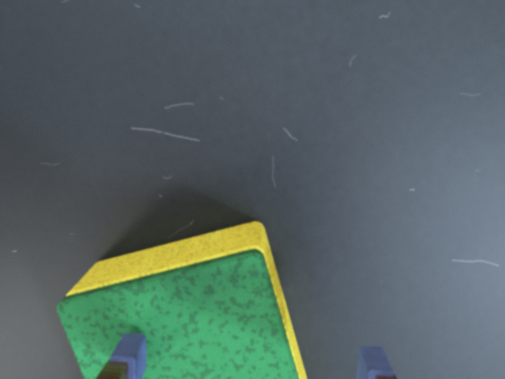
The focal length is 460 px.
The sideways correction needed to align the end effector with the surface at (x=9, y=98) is 9.6 centimetres left.
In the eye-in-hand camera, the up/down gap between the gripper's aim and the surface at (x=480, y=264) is 1.8 centimetres up.
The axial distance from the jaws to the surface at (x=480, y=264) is 4.1 centimetres.
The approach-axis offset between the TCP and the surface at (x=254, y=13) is 4.1 centimetres.
